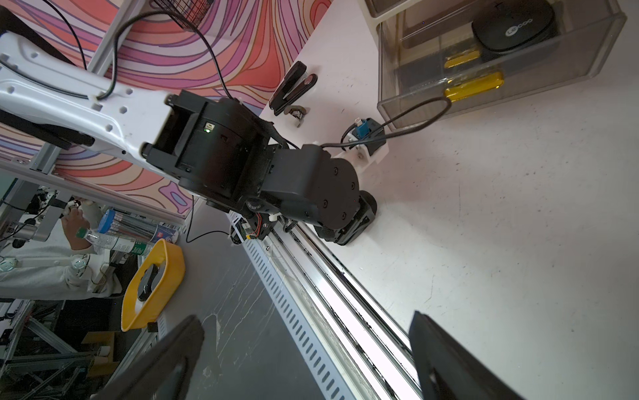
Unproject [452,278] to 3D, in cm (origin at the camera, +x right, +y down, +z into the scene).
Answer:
(18.6, 9.6, 29.0)

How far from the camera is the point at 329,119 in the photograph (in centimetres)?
52.9

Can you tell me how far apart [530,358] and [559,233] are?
128mm

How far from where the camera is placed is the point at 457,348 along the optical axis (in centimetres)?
6.9

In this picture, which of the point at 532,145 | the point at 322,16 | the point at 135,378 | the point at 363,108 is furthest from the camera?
the point at 322,16

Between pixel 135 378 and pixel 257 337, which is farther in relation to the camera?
pixel 257 337

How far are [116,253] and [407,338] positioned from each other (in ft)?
4.021

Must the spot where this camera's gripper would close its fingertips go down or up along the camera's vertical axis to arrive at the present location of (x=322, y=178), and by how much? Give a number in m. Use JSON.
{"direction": "up", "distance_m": 0.067}

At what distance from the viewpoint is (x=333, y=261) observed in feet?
1.316

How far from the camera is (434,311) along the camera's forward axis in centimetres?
28.9

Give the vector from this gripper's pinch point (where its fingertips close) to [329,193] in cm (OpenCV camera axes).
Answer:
(1.7, -5.5, 10.0)

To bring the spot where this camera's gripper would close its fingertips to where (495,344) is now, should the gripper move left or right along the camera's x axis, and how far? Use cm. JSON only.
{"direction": "right", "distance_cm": 20.5}

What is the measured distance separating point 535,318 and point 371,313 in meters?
0.181

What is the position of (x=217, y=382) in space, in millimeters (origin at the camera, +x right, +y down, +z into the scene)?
(-183, 345, 450)

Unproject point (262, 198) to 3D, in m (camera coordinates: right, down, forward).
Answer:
(-0.045, -0.001, 0.216)

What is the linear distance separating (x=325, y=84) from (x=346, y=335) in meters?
0.531

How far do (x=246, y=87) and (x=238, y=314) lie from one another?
0.624m

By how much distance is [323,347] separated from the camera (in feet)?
1.152

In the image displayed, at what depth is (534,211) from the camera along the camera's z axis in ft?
0.870

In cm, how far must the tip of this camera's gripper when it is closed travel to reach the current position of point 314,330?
31.3

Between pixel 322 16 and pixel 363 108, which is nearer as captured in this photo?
pixel 363 108

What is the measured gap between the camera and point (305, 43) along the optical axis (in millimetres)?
717

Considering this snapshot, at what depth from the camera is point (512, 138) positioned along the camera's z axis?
0.993 feet

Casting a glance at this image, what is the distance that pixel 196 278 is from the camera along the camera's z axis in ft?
2.049

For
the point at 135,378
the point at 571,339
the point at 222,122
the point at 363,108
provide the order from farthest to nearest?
the point at 363,108 > the point at 571,339 > the point at 222,122 > the point at 135,378

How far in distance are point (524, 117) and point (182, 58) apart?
29.58 inches

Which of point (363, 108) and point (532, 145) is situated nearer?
point (532, 145)
